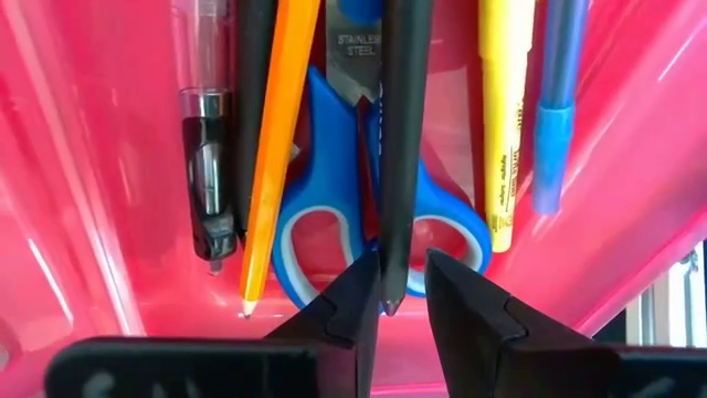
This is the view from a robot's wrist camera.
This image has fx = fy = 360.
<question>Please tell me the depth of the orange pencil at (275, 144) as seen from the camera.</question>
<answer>8.7 cm.</answer>
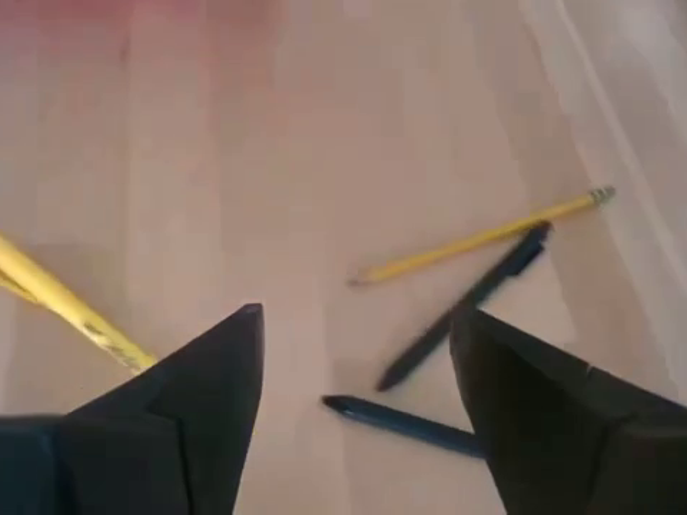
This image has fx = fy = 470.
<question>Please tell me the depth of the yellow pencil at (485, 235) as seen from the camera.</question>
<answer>27.0 cm.</answer>
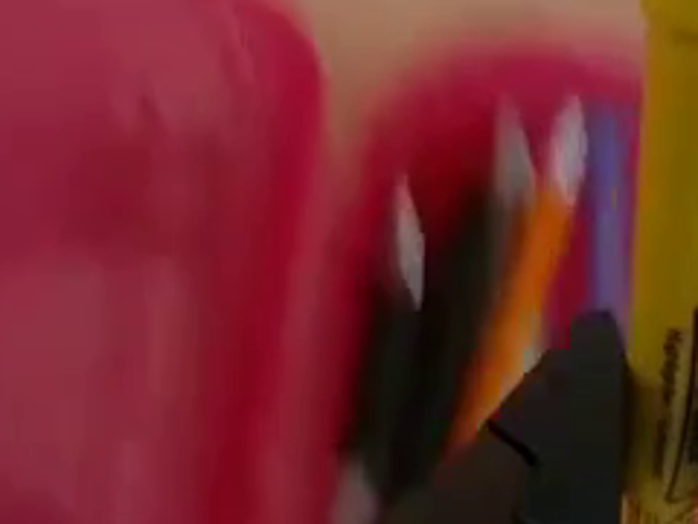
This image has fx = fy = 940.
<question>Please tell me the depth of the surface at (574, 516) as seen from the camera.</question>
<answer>6.0 cm.</answer>
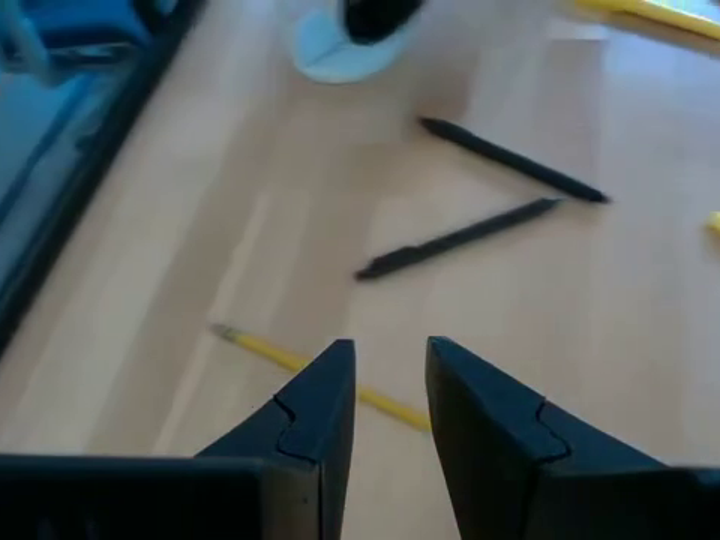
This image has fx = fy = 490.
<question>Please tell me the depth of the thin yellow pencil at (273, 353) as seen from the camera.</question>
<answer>30.9 cm.</answer>
